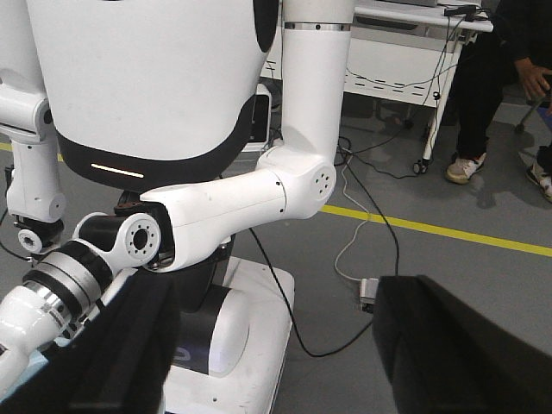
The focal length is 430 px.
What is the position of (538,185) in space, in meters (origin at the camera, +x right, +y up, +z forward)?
(1.369, 0.039, 2.234)

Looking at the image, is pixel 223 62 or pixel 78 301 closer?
pixel 78 301

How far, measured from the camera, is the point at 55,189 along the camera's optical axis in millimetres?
793

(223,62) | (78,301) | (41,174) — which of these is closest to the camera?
(78,301)

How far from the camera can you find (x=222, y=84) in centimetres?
53.2

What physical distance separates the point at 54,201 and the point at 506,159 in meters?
2.44

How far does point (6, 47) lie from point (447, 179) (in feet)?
6.79

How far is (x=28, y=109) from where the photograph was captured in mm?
671

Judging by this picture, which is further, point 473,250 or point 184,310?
point 473,250

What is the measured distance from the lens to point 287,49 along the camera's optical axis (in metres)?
0.53

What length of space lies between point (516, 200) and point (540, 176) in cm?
22.8

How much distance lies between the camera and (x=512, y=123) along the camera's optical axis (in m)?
2.90

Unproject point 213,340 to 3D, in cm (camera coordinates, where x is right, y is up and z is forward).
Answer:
(-12.4, -29.4, 85.3)

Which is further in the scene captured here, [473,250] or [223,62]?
[473,250]

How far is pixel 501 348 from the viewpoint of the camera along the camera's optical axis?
0.08 m

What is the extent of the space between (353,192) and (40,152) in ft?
5.07

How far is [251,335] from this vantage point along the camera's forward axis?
975 millimetres

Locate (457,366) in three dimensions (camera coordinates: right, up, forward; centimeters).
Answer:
(3.6, -3.4, 8.5)

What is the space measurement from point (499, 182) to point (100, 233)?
2.30m

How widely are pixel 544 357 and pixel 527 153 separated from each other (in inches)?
113.82

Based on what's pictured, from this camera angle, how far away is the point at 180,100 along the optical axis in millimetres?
514

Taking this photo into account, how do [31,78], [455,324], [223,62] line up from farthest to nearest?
[31,78] → [223,62] → [455,324]

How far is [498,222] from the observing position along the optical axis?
1.97m
